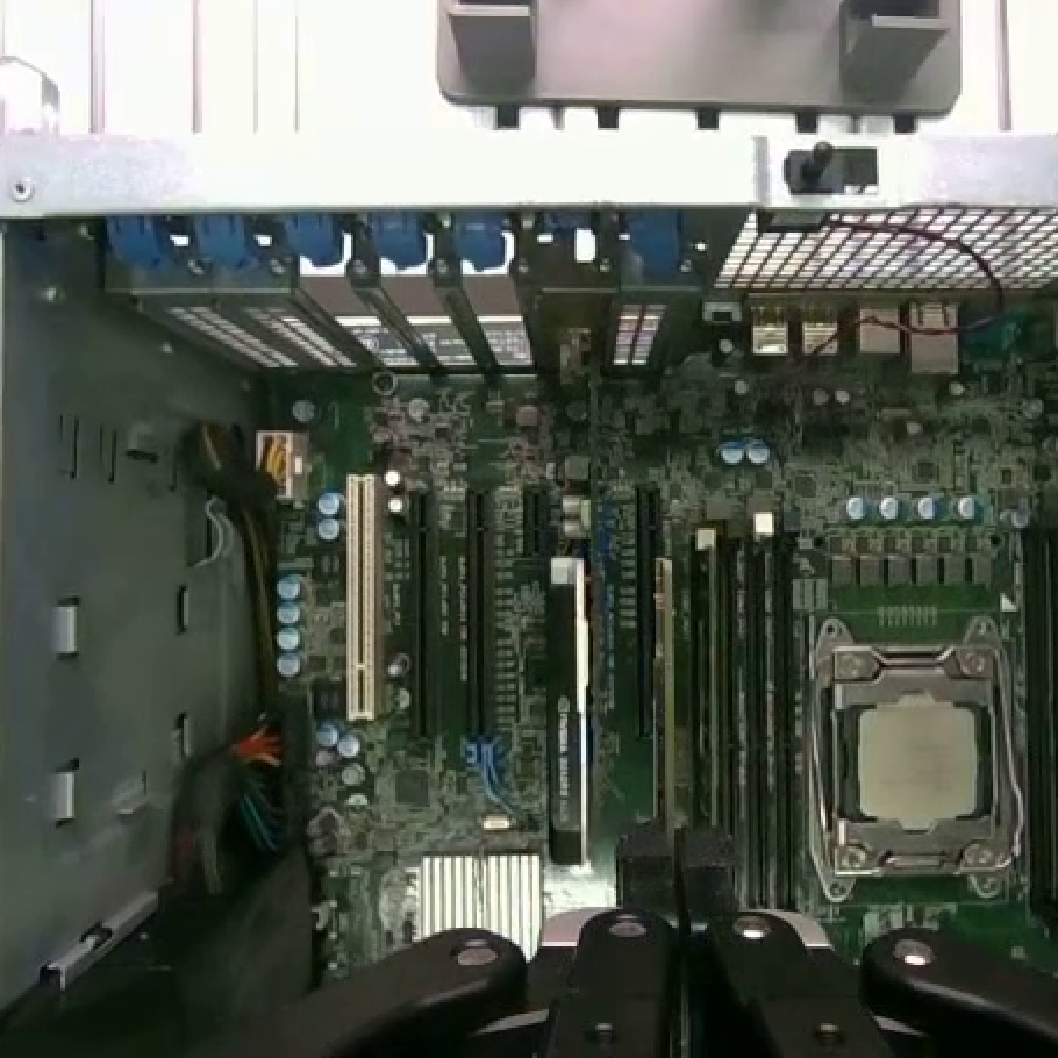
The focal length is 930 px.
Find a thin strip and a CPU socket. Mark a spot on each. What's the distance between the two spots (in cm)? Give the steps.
Thin strip: at (666, 684), depth ≈ 33.5 cm
CPU socket: at (912, 759), depth ≈ 33.1 cm
Difference across the image ≈ 9.2 cm
Depth difference = 33.5 − 33.1 = 0.4 cm
Distance = √(difference across the image² + depth difference²) = √(9.2² + 0.4²) = 9.2 cm
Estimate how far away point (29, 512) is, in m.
0.199
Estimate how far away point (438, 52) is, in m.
0.356
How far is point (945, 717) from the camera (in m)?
0.332
